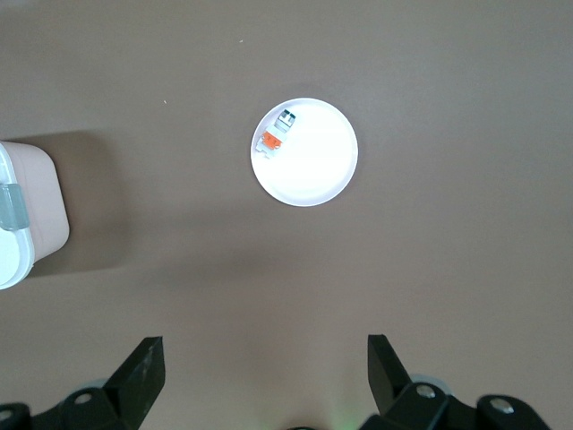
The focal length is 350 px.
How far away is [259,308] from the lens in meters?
0.666

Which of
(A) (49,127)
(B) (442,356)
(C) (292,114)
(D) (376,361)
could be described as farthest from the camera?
(B) (442,356)

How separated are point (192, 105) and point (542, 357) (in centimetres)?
81.8

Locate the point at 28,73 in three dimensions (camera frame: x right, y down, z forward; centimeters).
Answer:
(-45.4, -24.8, 59.8)

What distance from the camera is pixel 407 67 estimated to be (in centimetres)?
58.4

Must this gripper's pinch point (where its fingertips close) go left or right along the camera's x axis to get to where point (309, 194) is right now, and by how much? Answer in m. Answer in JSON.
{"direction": "right", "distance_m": 0.048}

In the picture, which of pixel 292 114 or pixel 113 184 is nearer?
pixel 292 114

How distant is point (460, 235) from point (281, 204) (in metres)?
0.333

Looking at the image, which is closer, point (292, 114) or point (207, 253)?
point (292, 114)

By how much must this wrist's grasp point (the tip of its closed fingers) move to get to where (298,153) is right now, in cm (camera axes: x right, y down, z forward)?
(2.8, -17.0, 44.4)

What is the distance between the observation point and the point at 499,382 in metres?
0.684

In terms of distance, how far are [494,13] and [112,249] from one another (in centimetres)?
78.6

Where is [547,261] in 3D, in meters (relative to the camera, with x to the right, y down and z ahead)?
(0.481, 0.083, 0.638)

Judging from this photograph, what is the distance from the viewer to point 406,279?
0.650m

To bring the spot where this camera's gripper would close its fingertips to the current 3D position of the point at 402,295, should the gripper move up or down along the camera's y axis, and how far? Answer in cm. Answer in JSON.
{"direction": "down", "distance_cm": 9.0}

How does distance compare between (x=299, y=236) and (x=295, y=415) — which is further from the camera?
(x=295, y=415)

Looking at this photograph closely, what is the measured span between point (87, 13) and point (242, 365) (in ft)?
2.280

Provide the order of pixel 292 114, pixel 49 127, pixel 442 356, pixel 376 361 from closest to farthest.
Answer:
pixel 376 361 < pixel 292 114 < pixel 49 127 < pixel 442 356

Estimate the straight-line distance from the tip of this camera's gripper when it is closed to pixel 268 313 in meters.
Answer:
0.521

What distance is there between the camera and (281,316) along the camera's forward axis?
0.668m

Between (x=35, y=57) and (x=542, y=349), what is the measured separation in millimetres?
1077

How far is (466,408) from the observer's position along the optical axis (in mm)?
103

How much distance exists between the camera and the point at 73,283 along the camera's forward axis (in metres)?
0.666

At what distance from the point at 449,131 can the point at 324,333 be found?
1.436 ft

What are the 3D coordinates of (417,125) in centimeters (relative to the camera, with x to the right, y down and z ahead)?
(22.4, -15.7, 60.0)

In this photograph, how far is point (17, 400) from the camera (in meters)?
0.713

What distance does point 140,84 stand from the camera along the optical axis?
59.8 centimetres
